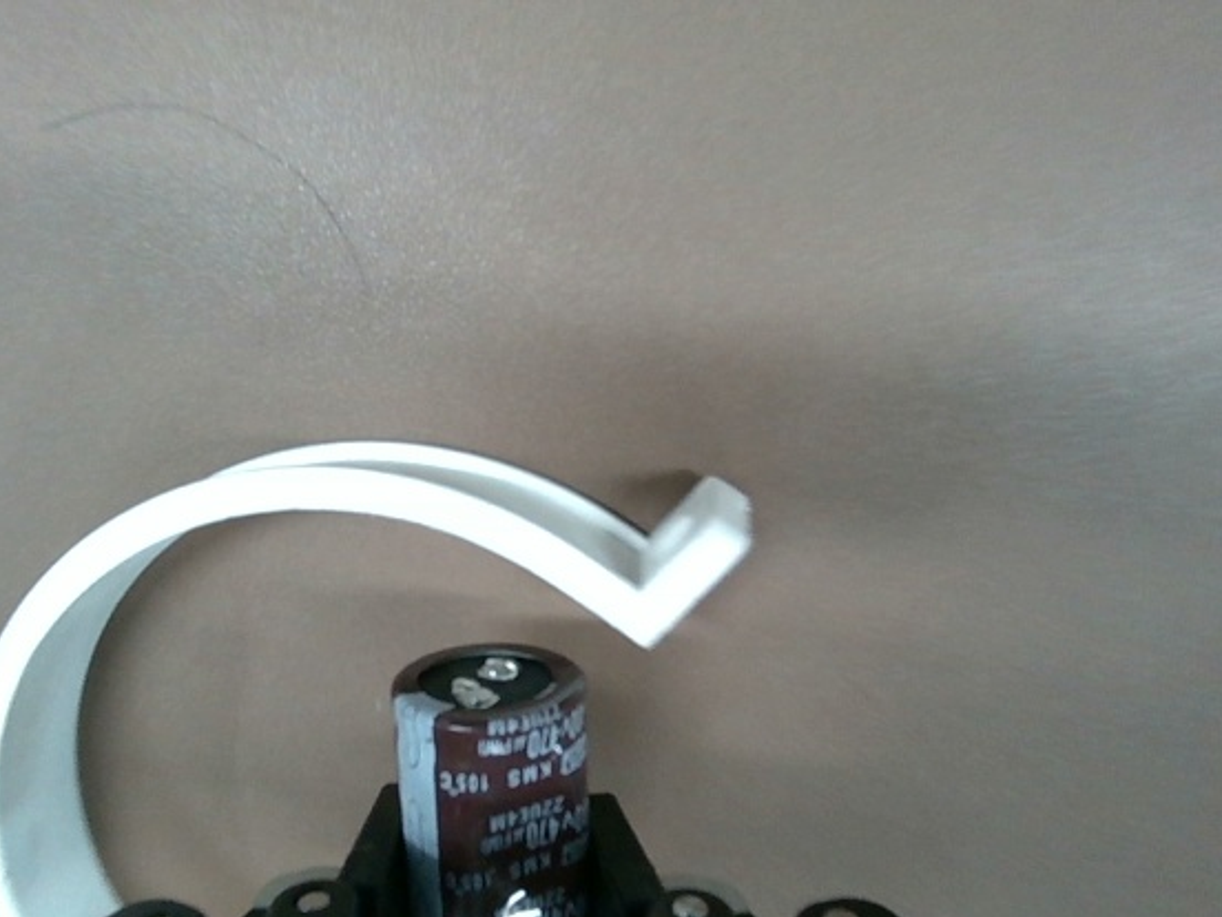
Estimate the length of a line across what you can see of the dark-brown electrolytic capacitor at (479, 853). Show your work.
Real span ≈ 2.7 cm
Edges: (408, 857), (585, 849)
Span in the image = √((585 - 408)² + (857 - 849)²) = 177 px
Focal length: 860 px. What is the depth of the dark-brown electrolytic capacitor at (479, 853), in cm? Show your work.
Distance from the camera = focal length × real span / span in the image = 860 × 2.7 / 177 = 13.1 cm
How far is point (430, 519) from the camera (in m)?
0.138
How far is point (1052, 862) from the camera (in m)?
0.171
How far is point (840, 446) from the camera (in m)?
0.154
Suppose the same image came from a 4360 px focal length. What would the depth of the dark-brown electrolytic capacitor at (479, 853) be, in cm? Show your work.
Distance from the camera = focal length × real span / span in the image = 4360 × 2.7 / 177 = 66.5 cm
